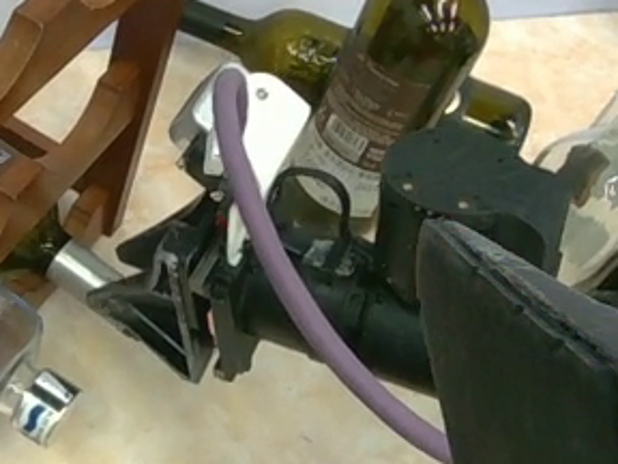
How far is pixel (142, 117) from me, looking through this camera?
Pixel (142, 117) sits about 0.524 meters away.

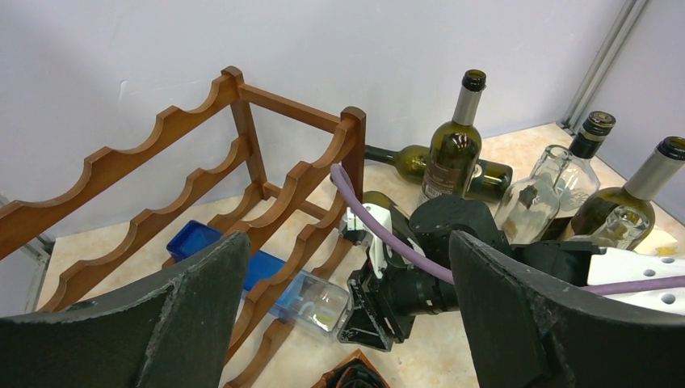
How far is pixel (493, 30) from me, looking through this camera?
Pixel (493, 30) sits about 0.650 meters away.

